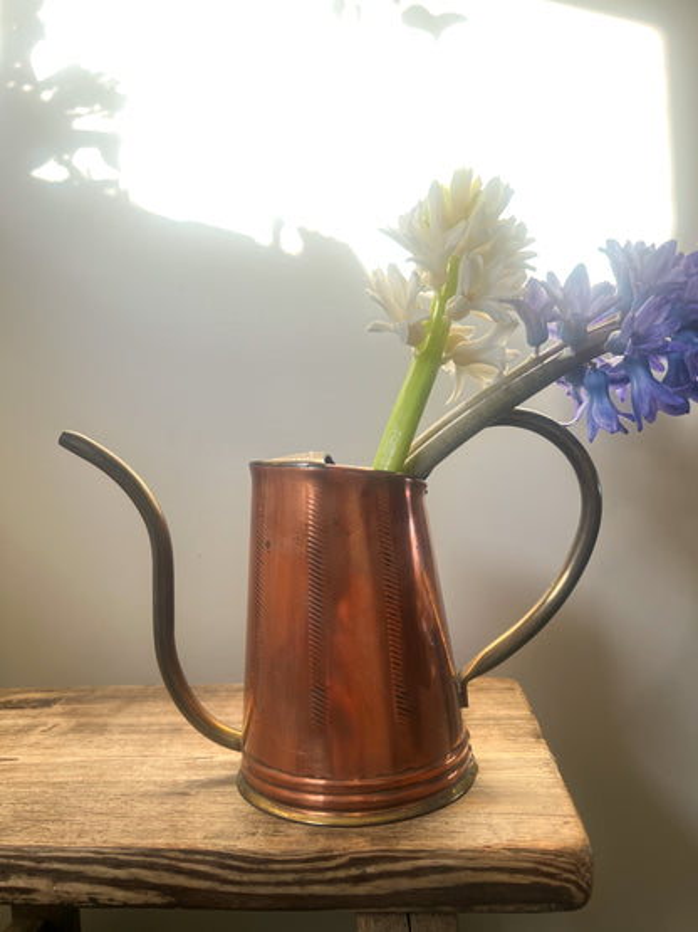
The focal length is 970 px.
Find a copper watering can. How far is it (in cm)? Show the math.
Pixel: (346, 638)
Endpoints: (346, 820), (351, 467)
Apparent size = sqrt((351 - 346)**2 + (820 - 467)**2) = 353 px
Physical size ~ 14.4 cm
Depth = focal length * physical size / apparent size = 970 * 14.4 / 353 = 39.6 cm
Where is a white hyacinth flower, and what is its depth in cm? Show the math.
Pixel: (400, 304)
Endpoints: (381, 269), (418, 345)
Apparent size = sqrt((418 - 381)**2 + (345 - 269)**2) = 85 px
Physical size ~ 3.6 cm
Depth = focal length * physical size / apparent size = 970 * 3.6 / 85 = 41.1 cm
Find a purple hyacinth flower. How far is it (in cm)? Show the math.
Pixel: (579, 304)
Endpoints: (572, 348), (584, 266)
Apparent size = sqrt((584 - 572)**2 + (348 - 266)**2) = 83 px
Physical size ~ 3.5 cm
Depth = focal length * physical size / apparent size = 970 * 3.5 / 83 = 40.9 cm
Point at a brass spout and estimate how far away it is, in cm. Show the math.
Pixel: (160, 588)
Endpoints: (79, 434), (217, 743)
Apparent size = sqrt((217 - 79)**2 + (743 - 434)**2) = 338 px
Physical size ~ 14.4 cm
Depth = focal length * physical size / apparent size = 970 * 14.4 / 338 = 41.3 cm
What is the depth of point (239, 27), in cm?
60.5
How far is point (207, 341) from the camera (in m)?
0.60
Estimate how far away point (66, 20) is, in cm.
61.3
